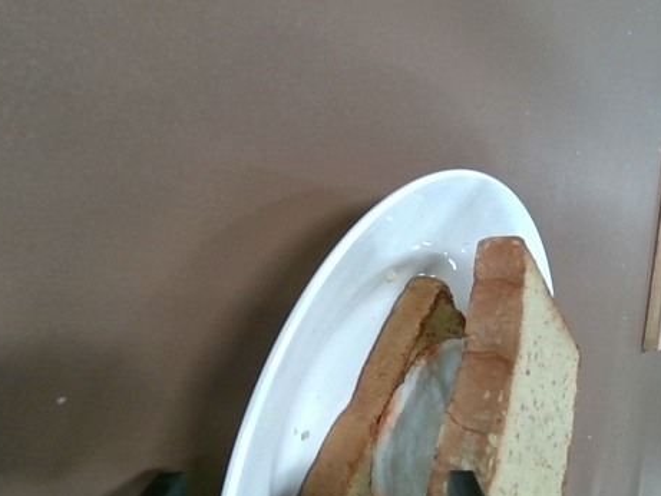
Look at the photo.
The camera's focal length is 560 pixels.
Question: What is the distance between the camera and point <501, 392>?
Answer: ~0.171 metres

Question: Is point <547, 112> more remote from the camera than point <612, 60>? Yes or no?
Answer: No

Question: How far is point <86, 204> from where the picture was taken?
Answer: ~0.133 metres

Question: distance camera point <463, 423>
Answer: ~0.169 metres

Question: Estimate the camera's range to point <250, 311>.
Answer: ~0.173 metres

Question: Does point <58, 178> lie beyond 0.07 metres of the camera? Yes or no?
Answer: Yes

